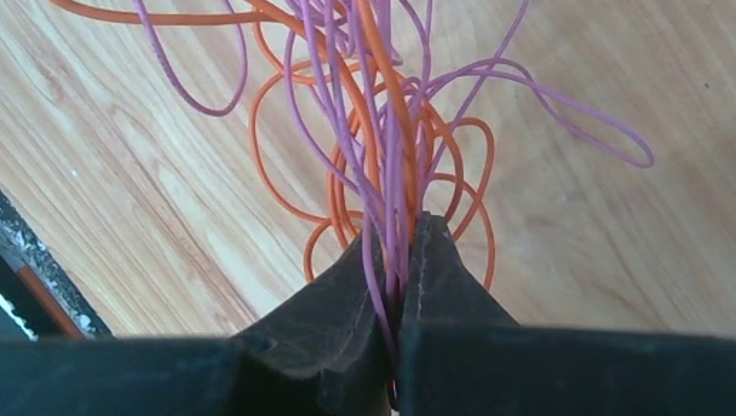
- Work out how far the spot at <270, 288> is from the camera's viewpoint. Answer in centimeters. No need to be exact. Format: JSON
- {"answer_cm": 22}
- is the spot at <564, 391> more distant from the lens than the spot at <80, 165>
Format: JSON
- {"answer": false}
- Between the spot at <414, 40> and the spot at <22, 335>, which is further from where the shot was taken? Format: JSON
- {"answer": "spot at <22, 335>"}
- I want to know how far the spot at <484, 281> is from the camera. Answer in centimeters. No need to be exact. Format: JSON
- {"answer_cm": 19}
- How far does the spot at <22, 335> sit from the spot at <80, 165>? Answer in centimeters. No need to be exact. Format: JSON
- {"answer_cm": 10}
